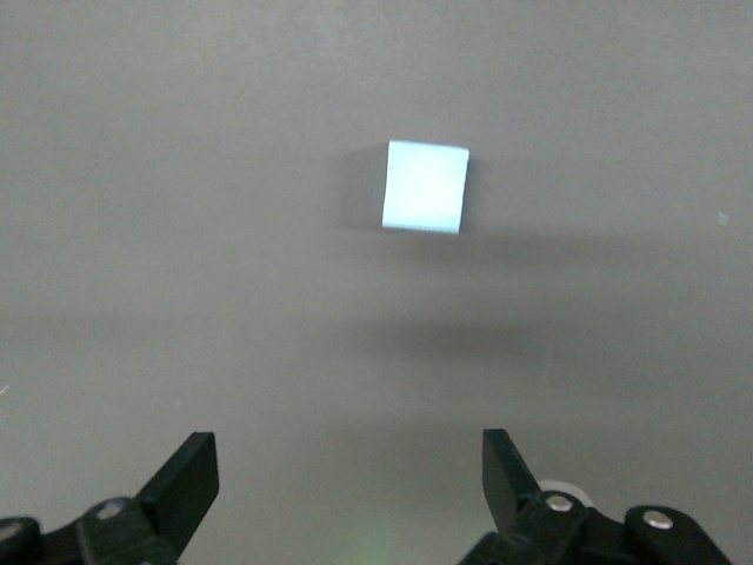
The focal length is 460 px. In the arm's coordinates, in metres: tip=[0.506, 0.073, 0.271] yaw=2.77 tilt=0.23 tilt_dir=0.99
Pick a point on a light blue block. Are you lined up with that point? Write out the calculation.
Light blue block: at (425, 173)
Spot straight below the gripper: (382, 265)
Error right in the picture ≈ 0.035 m
Error up in the picture ≈ 0.086 m
Picture right, in the arm's axes = (cos(yaw), sin(yaw)) = (cos(2.77), sin(2.77)) = (-0.932, 0.363)
Picture up, in the arm's axes = (-sin(yaw), cos(yaw)) = (-0.363, -0.932)
Move = error right * picture right + error up * picture up = 0.035 * (-0.932, 0.363) + 0.086 * (-0.363, -0.932) = (-0.064, -0.067) m
New position = tip + move = (0.506, 0.073) + (-0.064, -0.067) = (0.442, 0.006) m
Distance to move = sqrt((-0.064)^2 + (-0.067)^2) = 0.093 m
Lined up (within 0.02 m)? 0.093 >= 0.02, so no
